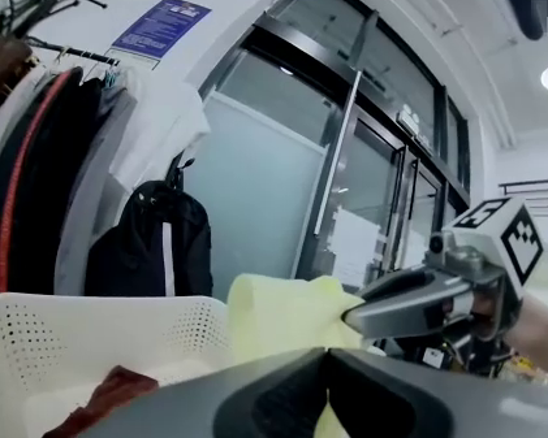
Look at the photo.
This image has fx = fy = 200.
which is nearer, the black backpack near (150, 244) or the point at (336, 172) The black backpack near (150, 244) sits closer.
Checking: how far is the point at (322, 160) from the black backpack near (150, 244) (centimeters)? About 126.1 centimeters, straight-line.
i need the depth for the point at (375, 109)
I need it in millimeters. That's 1589 millimeters.
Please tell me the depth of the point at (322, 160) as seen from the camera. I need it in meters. I'd estimate 1.438 meters.
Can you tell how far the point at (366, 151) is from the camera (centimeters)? Around 155.8 centimeters.
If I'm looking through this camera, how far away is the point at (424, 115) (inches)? The camera is 88.5 inches from the point at (424, 115).
